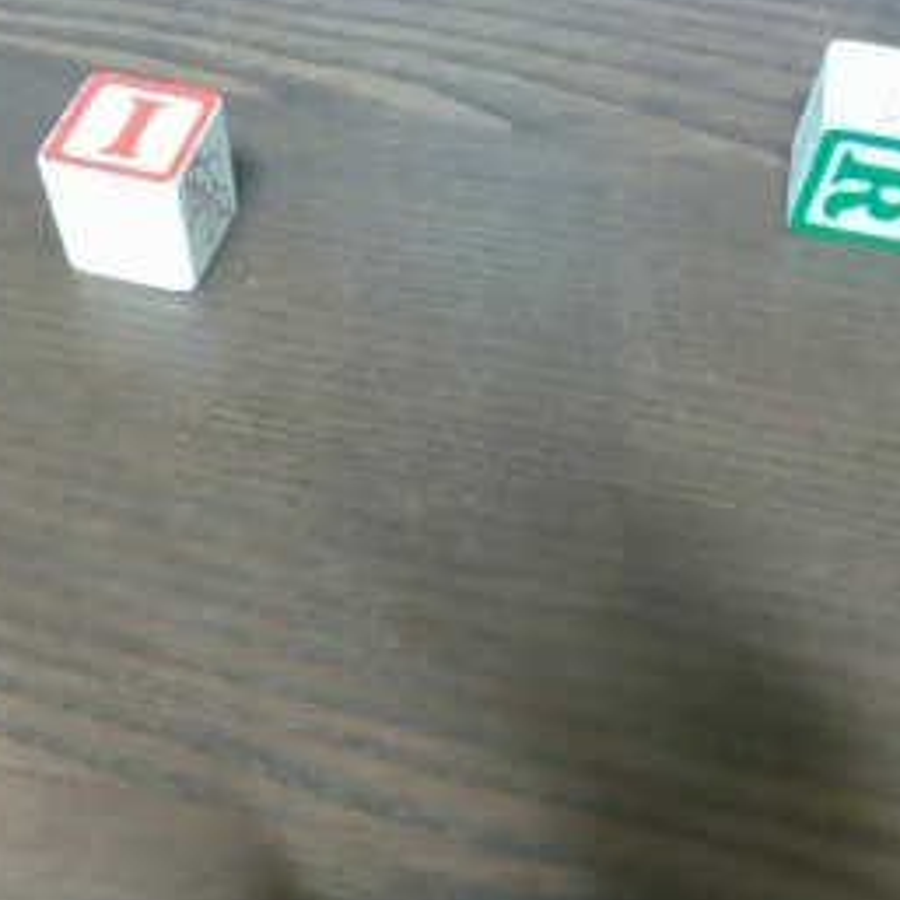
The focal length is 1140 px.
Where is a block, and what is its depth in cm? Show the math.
Position in the image: (138, 169)
Edges: (117, 279), (159, 80)
Size in the image = √((159 − 117)² + (279 − 80)²) = 203 px
Physical size ≈ 4.2 cm
Distance = focal length × physical size ÷ size in the image = 1140 × 4.2 ÷ 203 = 23.6 cm
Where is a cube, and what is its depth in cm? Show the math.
Position in the image: (877, 152)
Edges: (864, 243), (894, 50)
Size in the image = √((894 − 864)² + (243 − 50)²) = 195 px
Physical size ≈ 4.1 cm
Distance = focal length × physical size ÷ size in the image = 1140 × 4.1 ÷ 195 = 24.0 cm
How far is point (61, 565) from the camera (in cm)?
21.6
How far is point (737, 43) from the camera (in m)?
0.299
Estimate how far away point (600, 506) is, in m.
0.224
